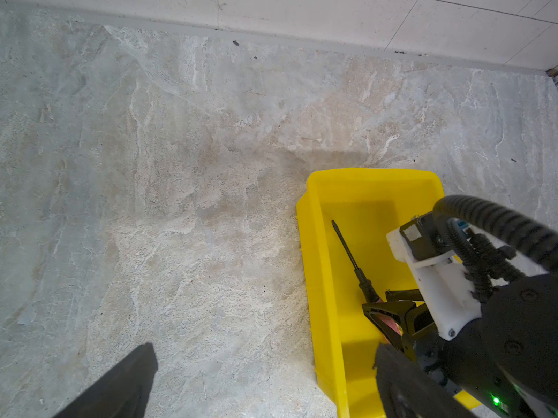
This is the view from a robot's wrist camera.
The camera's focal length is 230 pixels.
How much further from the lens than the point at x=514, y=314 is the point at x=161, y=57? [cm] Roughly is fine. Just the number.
22
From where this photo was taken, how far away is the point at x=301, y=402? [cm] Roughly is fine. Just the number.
26
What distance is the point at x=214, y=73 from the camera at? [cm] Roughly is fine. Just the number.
36
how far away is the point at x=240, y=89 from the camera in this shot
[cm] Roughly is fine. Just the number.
36
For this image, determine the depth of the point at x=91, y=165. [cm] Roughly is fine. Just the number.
28
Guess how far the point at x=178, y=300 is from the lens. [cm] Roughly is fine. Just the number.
26
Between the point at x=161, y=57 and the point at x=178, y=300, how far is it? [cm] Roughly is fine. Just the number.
32
